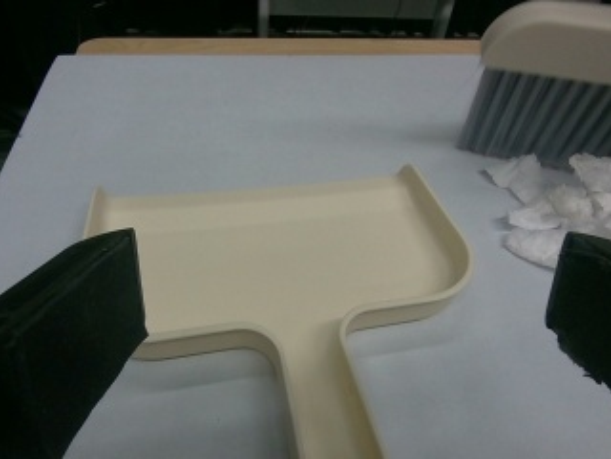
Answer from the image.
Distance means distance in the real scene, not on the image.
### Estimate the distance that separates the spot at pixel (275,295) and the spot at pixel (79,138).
Approximately 0.181 metres

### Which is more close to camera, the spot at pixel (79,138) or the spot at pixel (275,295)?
The spot at pixel (275,295)

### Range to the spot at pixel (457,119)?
Approximately 0.327 metres

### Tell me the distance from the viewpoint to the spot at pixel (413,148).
Approximately 0.291 metres

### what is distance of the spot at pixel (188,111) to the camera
Approximately 0.304 metres

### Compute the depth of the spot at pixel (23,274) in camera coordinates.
Approximately 0.190 metres

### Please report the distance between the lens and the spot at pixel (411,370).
Approximately 0.168 metres

